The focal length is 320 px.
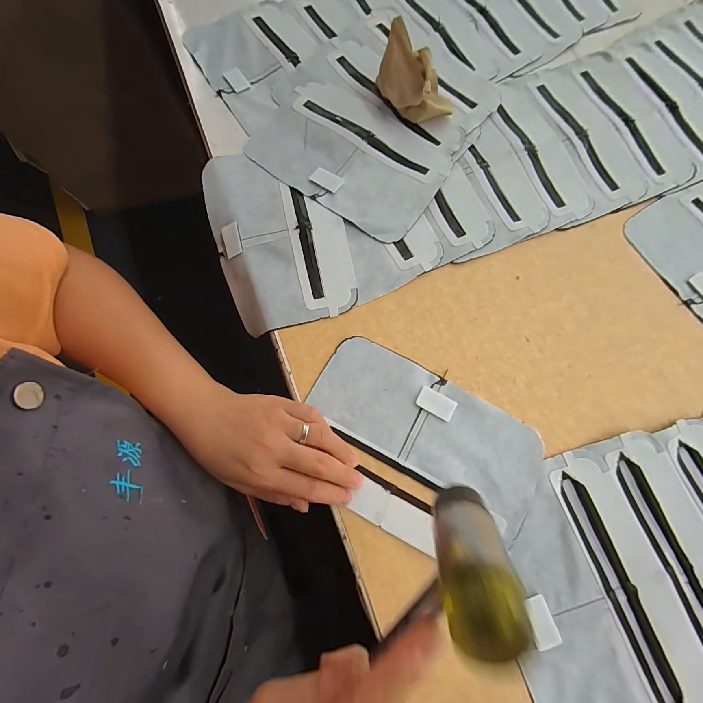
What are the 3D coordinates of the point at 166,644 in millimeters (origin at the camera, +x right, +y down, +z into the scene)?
(-108, 172, 189)

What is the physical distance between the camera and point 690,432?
0.278 m

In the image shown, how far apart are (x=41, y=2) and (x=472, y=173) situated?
0.964m

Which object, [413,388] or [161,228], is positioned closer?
[413,388]

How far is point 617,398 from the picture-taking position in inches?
11.38

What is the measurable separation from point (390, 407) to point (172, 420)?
0.565 feet

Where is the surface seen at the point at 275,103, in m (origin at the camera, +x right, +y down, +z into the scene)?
(-0.083, -0.268, 0.350)

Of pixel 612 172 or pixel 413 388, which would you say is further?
pixel 612 172

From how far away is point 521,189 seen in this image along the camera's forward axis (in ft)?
1.107

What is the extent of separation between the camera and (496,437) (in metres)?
0.274

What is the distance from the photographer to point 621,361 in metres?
0.299

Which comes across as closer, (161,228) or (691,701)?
(691,701)

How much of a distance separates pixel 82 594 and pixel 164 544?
4.3 cm

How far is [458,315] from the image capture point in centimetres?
30.5

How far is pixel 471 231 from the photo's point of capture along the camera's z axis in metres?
0.323

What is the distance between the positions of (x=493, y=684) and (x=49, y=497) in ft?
1.005

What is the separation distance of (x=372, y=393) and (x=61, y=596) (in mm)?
216

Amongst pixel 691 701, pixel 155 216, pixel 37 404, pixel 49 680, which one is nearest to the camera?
pixel 49 680

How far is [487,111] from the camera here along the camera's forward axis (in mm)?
357

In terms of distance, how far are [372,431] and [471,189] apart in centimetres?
26.7

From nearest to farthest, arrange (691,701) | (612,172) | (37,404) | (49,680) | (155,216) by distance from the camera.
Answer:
(49,680) → (37,404) → (691,701) → (612,172) → (155,216)

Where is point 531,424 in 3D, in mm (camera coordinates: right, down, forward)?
(157, 64, 281)

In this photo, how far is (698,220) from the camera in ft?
1.085
